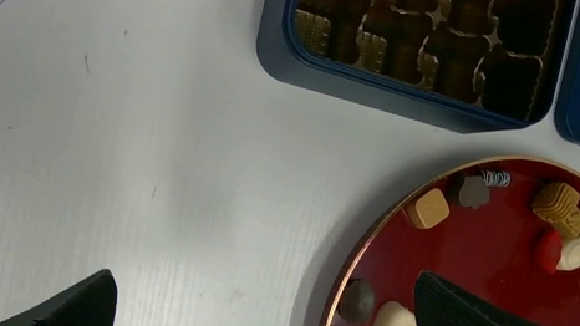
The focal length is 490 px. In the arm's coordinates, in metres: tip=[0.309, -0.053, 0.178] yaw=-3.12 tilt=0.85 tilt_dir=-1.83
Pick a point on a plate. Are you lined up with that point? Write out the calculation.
Plate: at (479, 249)
Where the gripper would land if lowered straight down: (186, 234)
Error right in the image ~ 0.221 m
Error up in the image ~ -0.017 m
Image right, in the arm's axes = (cos(yaw), sin(yaw)) = (cos(-3.12), sin(-3.12)) = (-1.000, -0.022)
Image up, in the arm's axes = (-sin(yaw), cos(yaw)) = (0.022, -1.000)
Move = error right * image right + error up * image up = 0.221 * (-1.000, -0.022) + (-0.017) * (0.022, -1.000) = (-0.221, 0.012) m
New position = tip + move = (0.309, -0.053) + (-0.221, 0.012) = (0.088, -0.041) m
Length of the move = sqrt((-0.221)**2 + 0.012**2) = 0.221 m
Lined up (within 0.02 m)? 0.221 >= 0.02, so no
